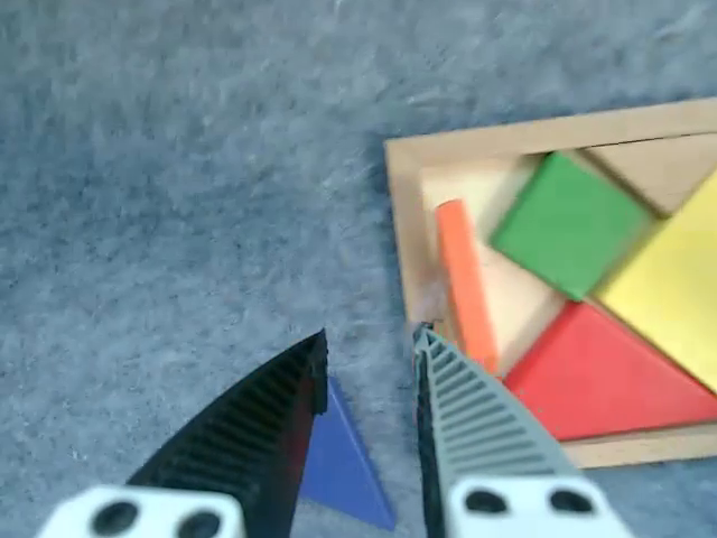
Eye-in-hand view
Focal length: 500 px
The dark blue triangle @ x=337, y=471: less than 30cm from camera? yes
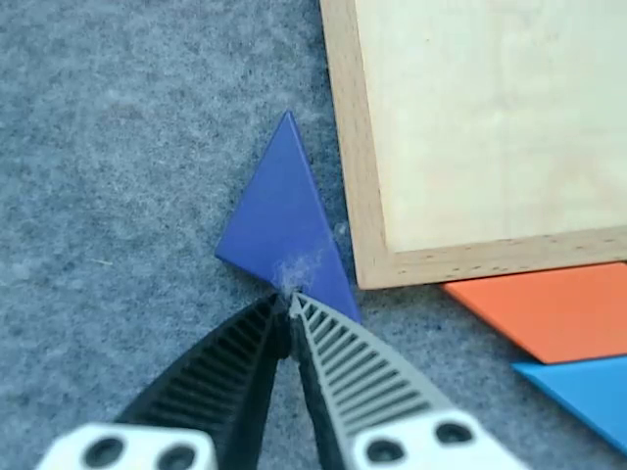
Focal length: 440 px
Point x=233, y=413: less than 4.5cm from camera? no
